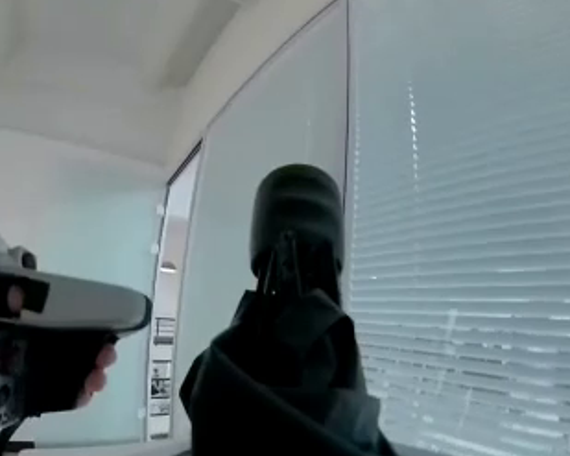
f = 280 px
Depth of the surface at (x=120, y=108) from the viewer? No need to be exact.

2.6 m.

How far off is the surface at (x=131, y=80) from whoever took this picture? No need to be exact.

2.7 m.

I wonder if the surface at (x=179, y=69) is further away from the camera than the surface at (x=344, y=157). Write 1 for yes and 0 for no.

1

Guess how far the surface at (x=535, y=292) is from the lens. No need to be exact.

0.3 m.

